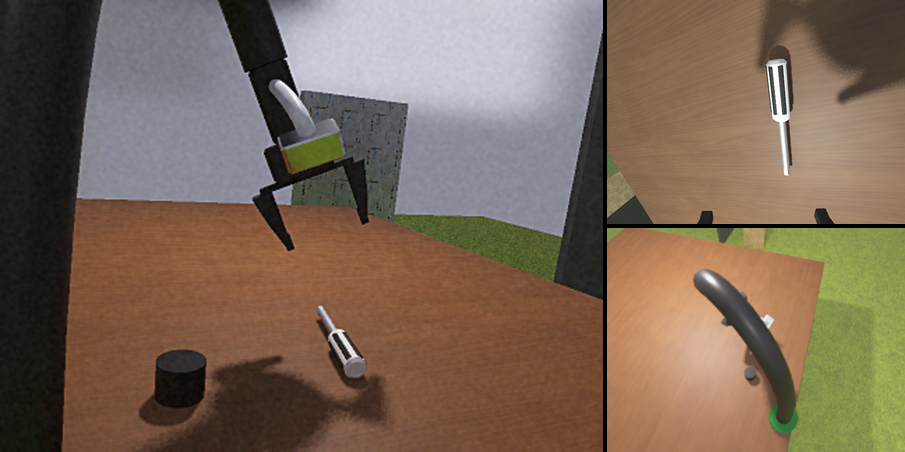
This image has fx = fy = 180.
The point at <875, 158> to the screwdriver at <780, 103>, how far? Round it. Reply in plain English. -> The segment joining the point at <875, 158> and the screwdriver at <780, 103> has a length of 5 inches.
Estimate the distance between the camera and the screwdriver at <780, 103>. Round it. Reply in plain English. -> The photo places the screwdriver at <780, 103> at a depth of 8 inches.
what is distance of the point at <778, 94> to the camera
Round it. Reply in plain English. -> From the viewpoint of this photo, the point at <778, 94> is 7 inches away.
